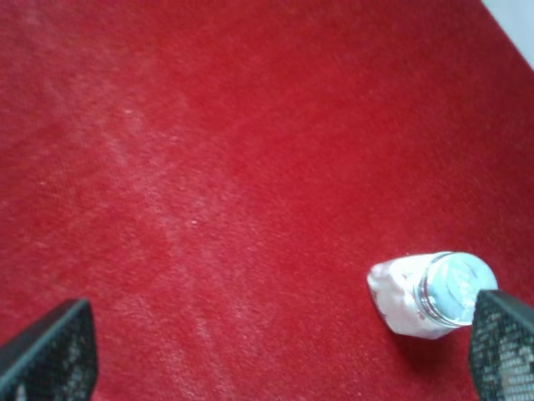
Operator: With pixel x increasing to the right, is the image centre's x minus the bright silver metal cap seen at (453, 280)'s x-coordinate negative or positive?
Robot: negative
Operator: Where should a robot be, left or right of the bottle seen at (423, 294), to push it away from the side edge of the picture it's nearest?
Robot: right
